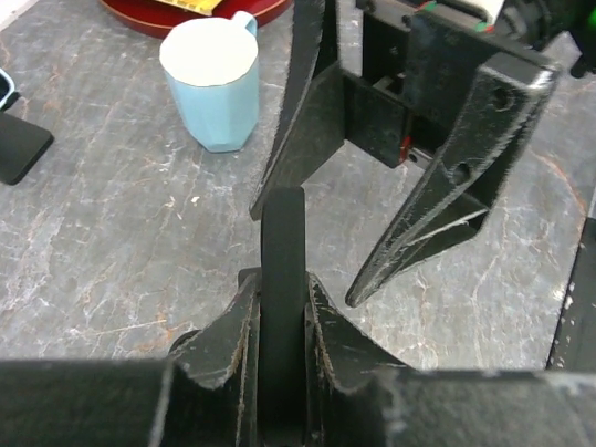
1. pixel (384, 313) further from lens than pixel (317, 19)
Yes
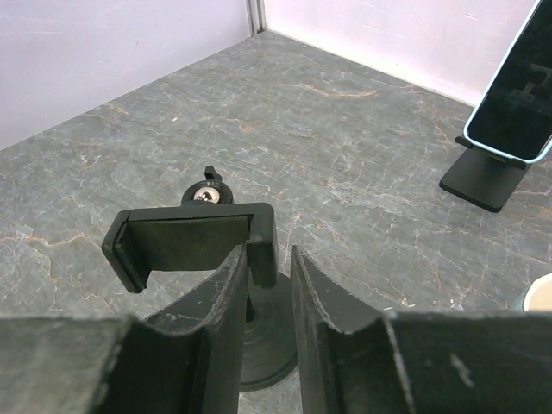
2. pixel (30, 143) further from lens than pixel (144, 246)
Yes
